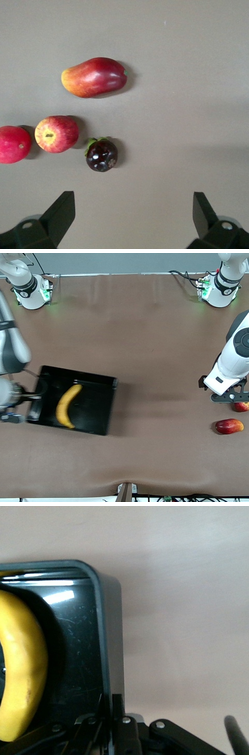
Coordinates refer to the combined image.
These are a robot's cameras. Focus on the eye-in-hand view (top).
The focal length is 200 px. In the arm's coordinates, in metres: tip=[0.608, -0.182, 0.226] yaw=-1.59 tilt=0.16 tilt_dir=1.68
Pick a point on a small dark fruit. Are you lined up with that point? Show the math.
Small dark fruit: at (101, 155)
Where the gripper would land: (160, 145)
Offset right in the image ≈ -0.102 m
Offset up in the image ≈ -0.011 m
Image right, in the arm's axes = (cos(yaw), sin(yaw)) = (cos(-1.59), sin(-1.59)) = (-0.019, -1.000)
Image up, in the arm's axes = (-sin(yaw), cos(yaw)) = (1.000, -0.019)
Move = offset right × image right + offset up × image up = -0.102 × (-0.019, -1.000) + (-0.011) × (1.000, -0.019) = (-0.009, 0.102) m
New position = tip + move = (0.608, -0.182) + (-0.009, 0.102) = (0.599, -0.080) m
Distance to move = √((-0.009)² + 0.102²) = 0.102 m
Lined up (within 0.02 m)? 0.102 ≥ 0.02, so no
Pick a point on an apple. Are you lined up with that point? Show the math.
Apple: at (56, 134)
Where the gripper would land: (160, 145)
Offset right in the image ≈ -0.178 m
Offset up in the image ≈ 0.030 m
Image right, in the arm's axes = (cos(yaw), sin(yaw)) = (cos(-1.59), sin(-1.59)) = (-0.019, -1.000)
Image up, in the arm's axes = (-sin(yaw), cos(yaw)) = (1.000, -0.019)
Move = offset right × image right + offset up × image up = -0.178 × (-0.019, -1.000) + 0.030 × (1.000, -0.019) = (0.033, 0.177) m
New position = tip + move = (0.608, -0.182) + (0.033, 0.177) = (0.641, -0.005) m
Distance to move = √(0.033² + 0.177²) = 0.180 m
Lined up (within 0.02 m)? 0.180 ≥ 0.02, so no
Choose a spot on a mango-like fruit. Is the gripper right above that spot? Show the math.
Mango-like fruit: at (94, 77)
Where the gripper would land: (160, 145)
Offset right in the image ≈ -0.103 m
Offset up in the image ≈ 0.126 m
Image right, in the arm's axes = (cos(yaw), sin(yaw)) = (cos(-1.59), sin(-1.59)) = (-0.019, -1.000)
Image up, in the arm's axes = (-sin(yaw), cos(yaw)) = (1.000, -0.019)
Move = offset right × image right + offset up × image up = -0.103 × (-0.019, -1.000) + 0.126 × (1.000, -0.019) = (0.128, 0.101) m
New position = tip + move = (0.608, -0.182) + (0.128, 0.101) = (0.736, -0.081) m
Distance to move = √(0.128² + 0.101²) = 0.163 m
Lined up (within 0.02 m)? 0.163 ≥ 0.02, so no
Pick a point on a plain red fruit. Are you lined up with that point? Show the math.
Plain red fruit: at (7, 144)
Where the gripper would land: (160, 145)
Offset right in the image ≈ -0.281 m
Offset up in the image ≈ 0.011 m
Image right, in the arm's axes = (cos(yaw), sin(yaw)) = (cos(-1.59), sin(-1.59)) = (-0.019, -1.000)
Image up, in the arm's axes = (-sin(yaw), cos(yaw)) = (1.000, -0.019)
Move = offset right × image right + offset up × image up = -0.281 × (-0.019, -1.000) + 0.011 × (1.000, -0.019) = (0.016, 0.281) m
New position = tip + move = (0.608, -0.182) + (0.016, 0.281) = (0.624, 0.099) m
Distance to move = √(0.016² + 0.281²) = 0.281 m
Lined up (within 0.02 m)? 0.281 ≥ 0.02, so no
